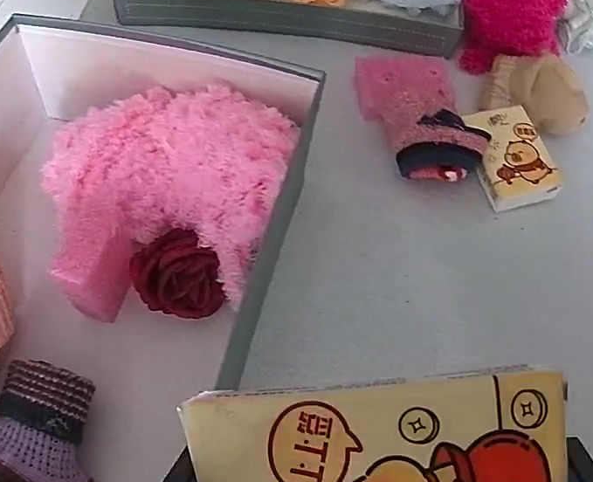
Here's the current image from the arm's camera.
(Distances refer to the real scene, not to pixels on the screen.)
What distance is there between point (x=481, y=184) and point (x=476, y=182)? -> 0.4 cm
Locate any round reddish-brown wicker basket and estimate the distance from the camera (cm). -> not in this picture
